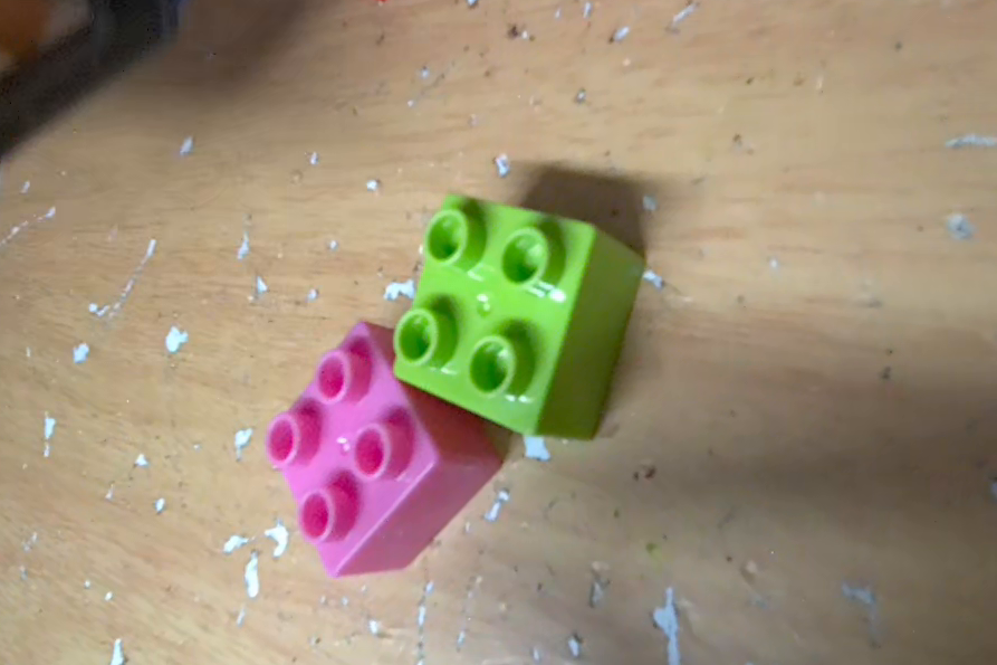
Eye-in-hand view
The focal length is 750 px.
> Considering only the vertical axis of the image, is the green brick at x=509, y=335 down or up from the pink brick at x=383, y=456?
up
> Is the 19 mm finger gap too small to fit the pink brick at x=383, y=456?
yes
